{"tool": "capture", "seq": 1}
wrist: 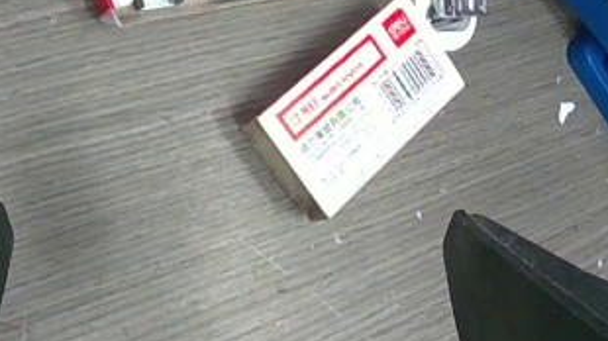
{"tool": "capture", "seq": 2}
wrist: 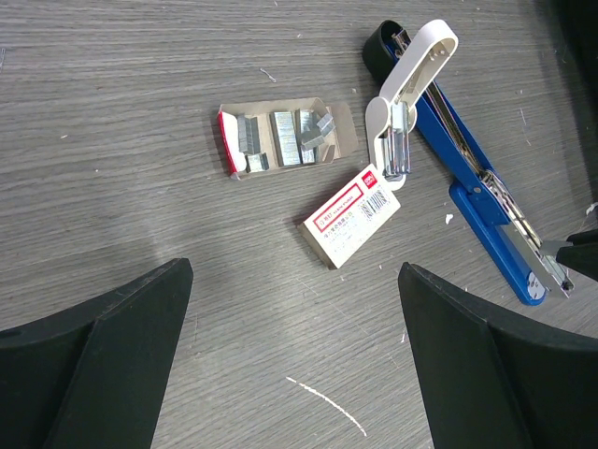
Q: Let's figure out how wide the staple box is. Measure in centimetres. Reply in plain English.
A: The staple box is approximately 3.7 centimeters in width.
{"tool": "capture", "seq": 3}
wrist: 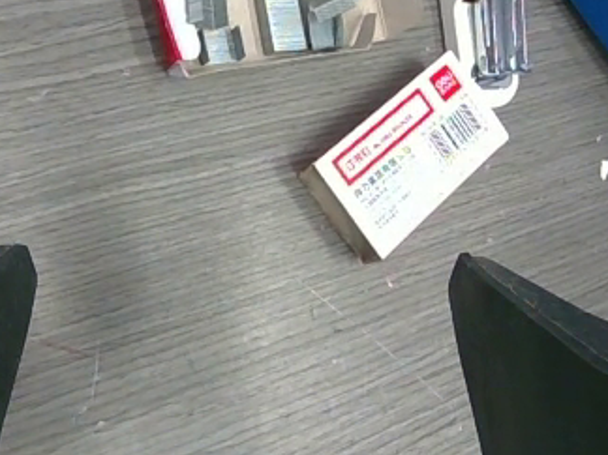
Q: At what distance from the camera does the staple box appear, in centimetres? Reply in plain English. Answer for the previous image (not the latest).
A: In camera coordinates, the staple box has a depth of 24.0 centimeters.
